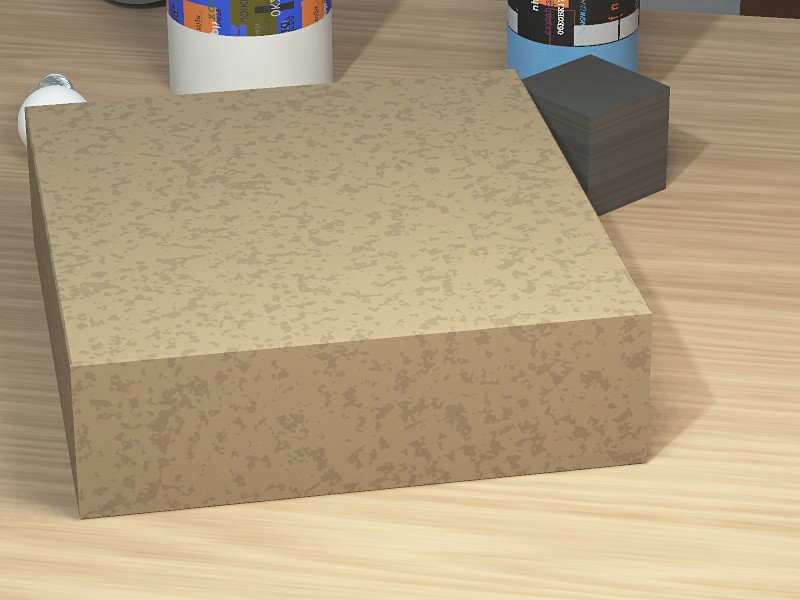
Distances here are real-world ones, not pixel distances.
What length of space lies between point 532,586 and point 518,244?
0.147 meters

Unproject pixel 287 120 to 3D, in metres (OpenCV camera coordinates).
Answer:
(-0.045, -0.072, 1.176)

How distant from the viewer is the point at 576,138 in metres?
1.224

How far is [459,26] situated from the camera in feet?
4.687

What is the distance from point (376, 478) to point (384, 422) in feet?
0.075

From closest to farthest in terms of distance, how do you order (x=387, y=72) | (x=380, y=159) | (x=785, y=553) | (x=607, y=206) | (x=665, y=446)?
(x=785, y=553), (x=665, y=446), (x=380, y=159), (x=607, y=206), (x=387, y=72)

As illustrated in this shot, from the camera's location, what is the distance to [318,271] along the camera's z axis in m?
1.057

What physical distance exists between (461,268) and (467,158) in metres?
0.095

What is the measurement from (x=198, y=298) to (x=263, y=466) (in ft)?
0.212

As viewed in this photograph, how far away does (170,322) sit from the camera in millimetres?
1023

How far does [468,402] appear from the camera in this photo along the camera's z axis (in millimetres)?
1032

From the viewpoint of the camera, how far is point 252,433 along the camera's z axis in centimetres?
102.2

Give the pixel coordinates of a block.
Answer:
(606, 128)

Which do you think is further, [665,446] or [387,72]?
[387,72]

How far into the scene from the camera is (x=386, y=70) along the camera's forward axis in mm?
1381

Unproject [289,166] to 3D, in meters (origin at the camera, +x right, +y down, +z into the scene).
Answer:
(-0.043, -0.052, 1.137)

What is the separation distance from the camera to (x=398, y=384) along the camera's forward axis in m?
1.023
